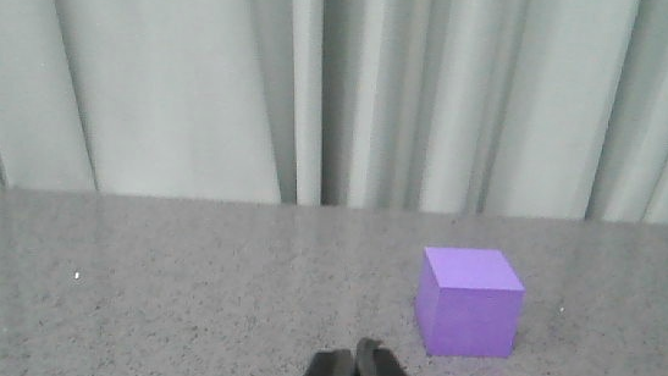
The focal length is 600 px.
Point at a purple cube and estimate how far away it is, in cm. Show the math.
Location: (470, 292)
Edges: (467, 355), (471, 249)
Span in pixels = √((471 − 467)² + (355 − 249)²) = 106 px
Real span ≈ 8.0 cm
Distance = focal length × real span ÷ span in pixels = 600 × 8.0 ÷ 106 = 45.3 cm
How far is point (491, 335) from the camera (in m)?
0.432
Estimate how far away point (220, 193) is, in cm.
66.3
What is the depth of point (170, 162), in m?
0.645
